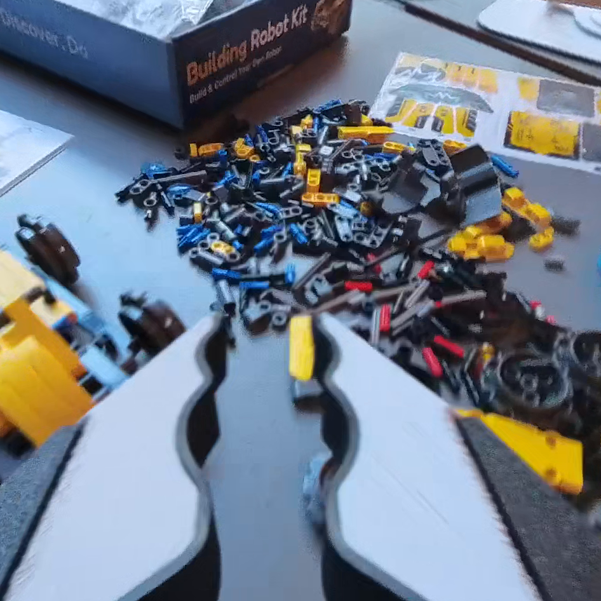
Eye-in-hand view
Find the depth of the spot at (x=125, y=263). 0.287 m
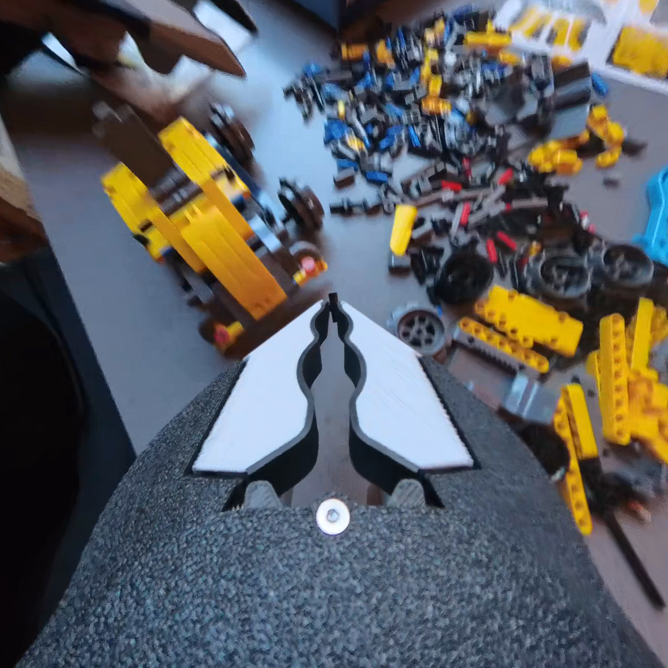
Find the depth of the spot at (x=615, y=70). 0.233 m
